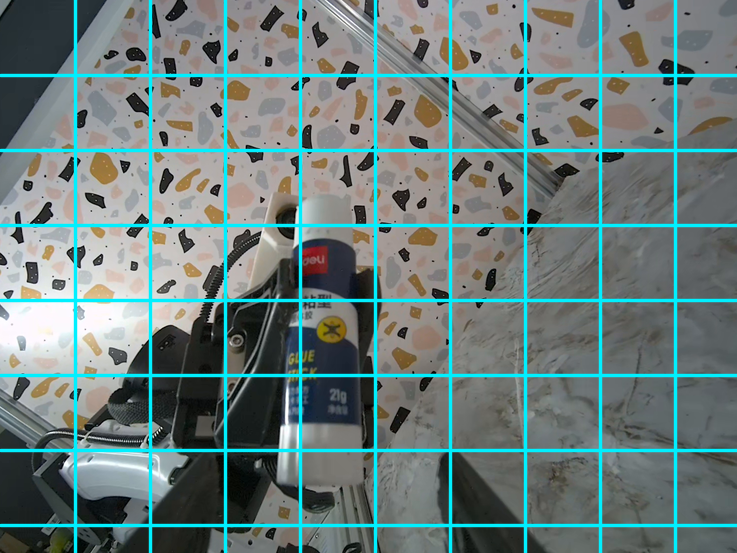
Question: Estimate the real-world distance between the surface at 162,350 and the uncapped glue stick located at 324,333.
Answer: 18.2 centimeters

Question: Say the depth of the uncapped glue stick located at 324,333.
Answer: 10.4 centimeters

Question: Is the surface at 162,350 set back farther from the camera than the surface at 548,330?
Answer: no

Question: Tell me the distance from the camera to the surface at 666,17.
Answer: 44.3 centimeters

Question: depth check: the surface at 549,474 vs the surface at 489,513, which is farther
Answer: the surface at 549,474

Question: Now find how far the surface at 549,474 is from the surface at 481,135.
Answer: 61.5 centimeters

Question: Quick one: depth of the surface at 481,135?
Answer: 75.8 centimeters

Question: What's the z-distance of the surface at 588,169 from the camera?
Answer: 68.2 centimeters

